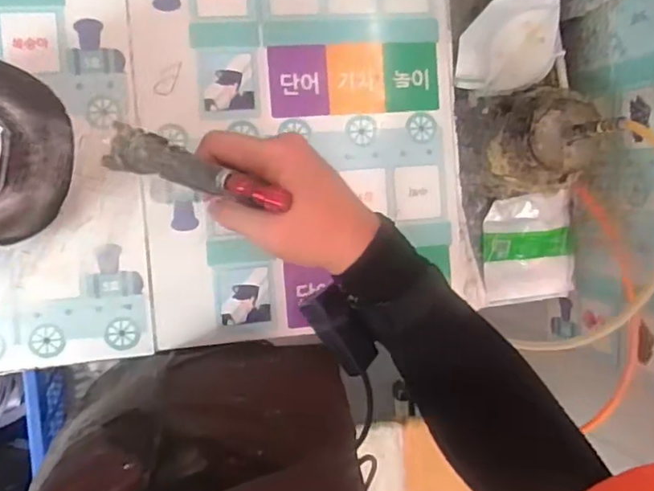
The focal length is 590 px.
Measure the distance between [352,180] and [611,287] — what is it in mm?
352

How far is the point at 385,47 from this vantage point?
2.404 feet

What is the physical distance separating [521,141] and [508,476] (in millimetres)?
382

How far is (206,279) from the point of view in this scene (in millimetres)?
705

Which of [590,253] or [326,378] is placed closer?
[326,378]

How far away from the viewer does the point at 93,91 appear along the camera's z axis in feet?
2.208

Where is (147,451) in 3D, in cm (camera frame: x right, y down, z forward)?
(-13.3, 15.2, 43.5)

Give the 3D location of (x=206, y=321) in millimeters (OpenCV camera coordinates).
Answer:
(-146, 91, 707)

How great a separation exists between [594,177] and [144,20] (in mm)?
587

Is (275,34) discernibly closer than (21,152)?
No

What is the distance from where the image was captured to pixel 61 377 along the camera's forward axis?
1.348 m

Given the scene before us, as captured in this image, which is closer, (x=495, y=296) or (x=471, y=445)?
(x=471, y=445)

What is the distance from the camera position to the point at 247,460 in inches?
17.58

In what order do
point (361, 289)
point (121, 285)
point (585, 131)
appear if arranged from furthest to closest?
point (121, 285) → point (585, 131) → point (361, 289)

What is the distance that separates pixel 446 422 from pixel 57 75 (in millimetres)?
559

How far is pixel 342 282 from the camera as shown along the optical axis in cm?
42.9

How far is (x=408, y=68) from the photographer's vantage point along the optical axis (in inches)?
29.22

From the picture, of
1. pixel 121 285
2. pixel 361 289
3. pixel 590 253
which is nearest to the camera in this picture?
pixel 361 289

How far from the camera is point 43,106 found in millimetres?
501

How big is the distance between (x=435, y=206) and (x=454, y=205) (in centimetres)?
2.7

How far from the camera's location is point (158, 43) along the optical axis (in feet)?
2.244

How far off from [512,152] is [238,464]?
46.5cm

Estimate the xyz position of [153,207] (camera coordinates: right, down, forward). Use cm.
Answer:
(-20.5, -4.5, 68.7)
